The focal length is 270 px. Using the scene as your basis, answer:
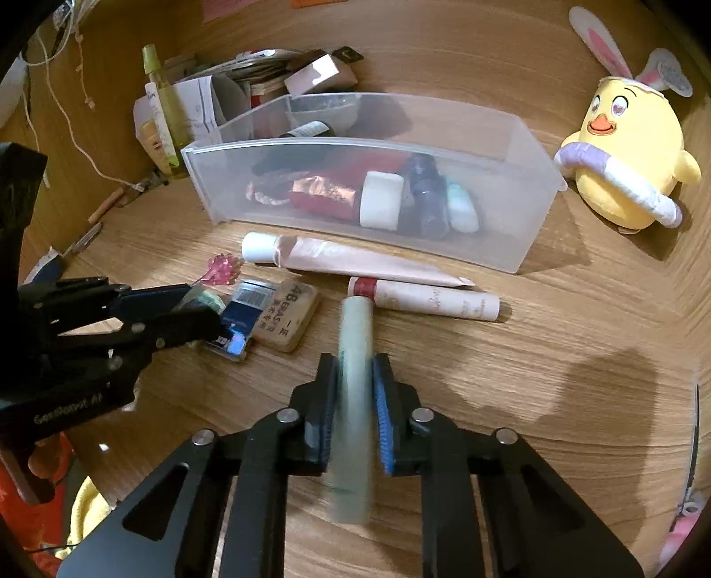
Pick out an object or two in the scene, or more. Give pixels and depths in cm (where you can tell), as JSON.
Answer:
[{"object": "pale green tube", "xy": [356, 391], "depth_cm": 10.7}, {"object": "clear plastic bin", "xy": [356, 209]}, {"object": "red band", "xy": [364, 288]}, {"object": "cord", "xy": [67, 118]}, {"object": "tan eraser", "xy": [287, 321], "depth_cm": 14.0}]

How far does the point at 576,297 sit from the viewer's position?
144mm

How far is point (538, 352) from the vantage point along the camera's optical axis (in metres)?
0.125

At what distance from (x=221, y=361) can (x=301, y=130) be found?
228 mm

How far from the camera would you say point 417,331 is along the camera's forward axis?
0.467 ft

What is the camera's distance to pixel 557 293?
0.149 meters

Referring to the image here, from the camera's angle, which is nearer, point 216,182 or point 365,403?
point 365,403

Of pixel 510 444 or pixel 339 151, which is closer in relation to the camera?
pixel 510 444

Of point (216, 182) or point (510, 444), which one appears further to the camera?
point (216, 182)

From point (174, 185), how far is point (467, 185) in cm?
37.1

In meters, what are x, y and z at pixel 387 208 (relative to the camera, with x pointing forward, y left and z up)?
(0.161, -0.023, 0.053)

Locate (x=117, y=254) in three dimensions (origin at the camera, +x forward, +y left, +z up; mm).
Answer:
(223, 261, 46)

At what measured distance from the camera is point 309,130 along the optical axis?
240 millimetres

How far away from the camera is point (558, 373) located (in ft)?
0.378

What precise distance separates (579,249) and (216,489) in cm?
27.8

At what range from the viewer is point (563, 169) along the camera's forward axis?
0.218 meters

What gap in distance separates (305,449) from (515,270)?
0.535ft

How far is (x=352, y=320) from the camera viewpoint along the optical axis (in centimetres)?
13.0
